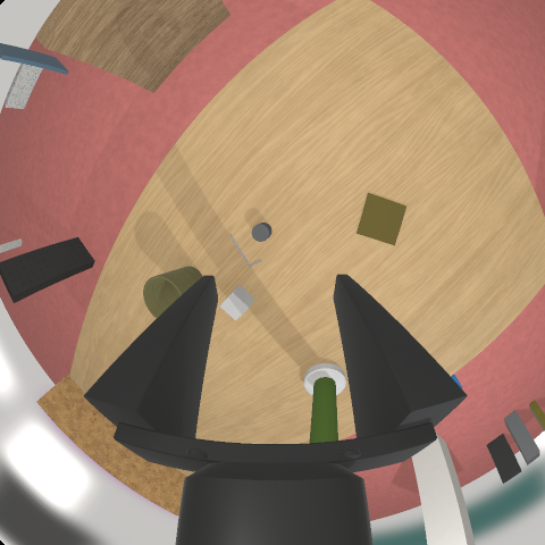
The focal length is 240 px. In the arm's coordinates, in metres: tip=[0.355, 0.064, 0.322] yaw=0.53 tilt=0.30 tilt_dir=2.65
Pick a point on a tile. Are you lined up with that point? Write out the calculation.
Tile: at (382, 219)
Spot straight below the gripper: (305, 225)
Gap right in the image ~ 0.128 m
Gap up in the image ~ 0.014 m
Image right, in the arm's axes = (cos(yaw), sin(yaw)) = (cos(0.53), sin(0.53)) = (0.863, 0.506)
Image up, in the arm's axes = (-sin(yaw), cos(yaw)) = (-0.506, 0.863)
Move = gap right * image right + gap up * image up = 0.128 * (0.863, 0.506) + 0.014 * (-0.506, 0.863) = (0.103, 0.077) m
Target = tip + move = (0.355, 0.064) + (0.103, 0.077) = (0.458, 0.141) m
Length of the move = sqrt(0.103**2 + 0.077**2) = 0.129 m
Lined up (within 0.02 m)? 0.129 >= 0.02, so no
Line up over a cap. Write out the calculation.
Cap: at (261, 232)
Spot straight below the gripper: (305, 225)
Gap right in the image ~ -0.067 m
Gap up in the image ~ -0.009 m
Image right, in the arm's axes = (cos(yaw), sin(yaw)) = (cos(0.53), sin(0.53)) = (0.863, 0.506)
Image up, in the arm's axes = (-sin(yaw), cos(yaw)) = (-0.506, 0.863)
Move = gap right * image right + gap up * image up = -0.067 * (0.863, 0.506) + (-0.009) * (-0.506, 0.863) = (-0.053, -0.042) m
Target = tip + move = (0.355, 0.064) + (-0.053, -0.042) = (0.302, 0.022) m
Length of the move = sqrt((-0.053)**2 + (-0.042)**2) = 0.068 m
Already lined up (within 0.02 m)? 0.068 >= 0.02, so no
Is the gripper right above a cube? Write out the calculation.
Cube: at (237, 302)
Spot straight below the gripper: (305, 225)
Gap right in the image ~ -0.110 m
Gap up in the image ~ -0.129 m
Image right, in the arm's axes = (cos(yaw), sin(yaw)) = (cos(0.53), sin(0.53)) = (0.863, 0.506)
Image up, in the arm's axes = (-sin(yaw), cos(yaw)) = (-0.506, 0.863)
Move = gap right * image right + gap up * image up = -0.110 * (0.863, 0.506) + (-0.129) * (-0.506, 0.863) = (-0.030, -0.167) m
Target = tip + move = (0.355, 0.064) + (-0.030, -0.167) = (0.325, -0.103) m
Length of the move = sqrt((-0.030)**2 + (-0.167)**2) = 0.170 m
Lined up (within 0.02 m)? 0.170 >= 0.02, so no
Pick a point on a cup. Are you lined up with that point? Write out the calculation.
Cup: at (165, 291)
Spot straight below the gripper: (305, 225)
Gap right in the image ~ -0.254 m
Gap up in the image ~ -0.114 m
Image right, in the arm's axes = (cos(yaw), sin(yaw)) = (cos(0.53), sin(0.53)) = (0.863, 0.506)
Image up, in the arm's axes = (-sin(yaw), cos(yaw)) = (-0.506, 0.863)
Move = gap right * image right + gap up * image up = -0.254 * (0.863, 0.506) + (-0.114) * (-0.506, 0.863) = (-0.162, -0.227) m
Target = tip + move = (0.355, 0.064) + (-0.162, -0.227) = (0.193, -0.163) m
Length of the move = sqrt((-0.162)**2 + (-0.227)**2) = 0.279 m
Lined up (within 0.02 m)? 0.279 >= 0.02, so no
